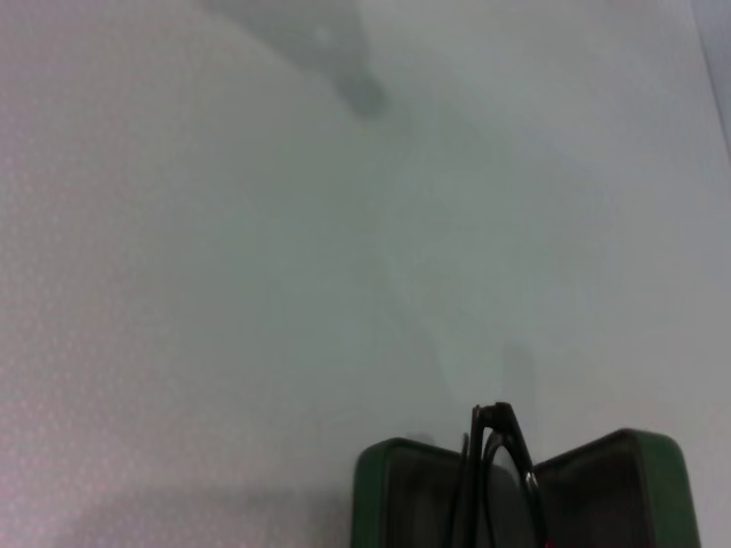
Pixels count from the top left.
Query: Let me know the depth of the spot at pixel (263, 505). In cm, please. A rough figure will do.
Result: about 20 cm
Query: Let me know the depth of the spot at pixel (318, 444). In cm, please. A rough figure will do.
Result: about 21 cm
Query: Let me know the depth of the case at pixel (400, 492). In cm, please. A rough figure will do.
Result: about 21 cm
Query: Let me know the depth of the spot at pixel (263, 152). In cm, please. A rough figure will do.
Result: about 24 cm
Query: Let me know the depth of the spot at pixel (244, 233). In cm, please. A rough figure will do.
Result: about 23 cm
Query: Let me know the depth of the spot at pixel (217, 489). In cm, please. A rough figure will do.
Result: about 19 cm
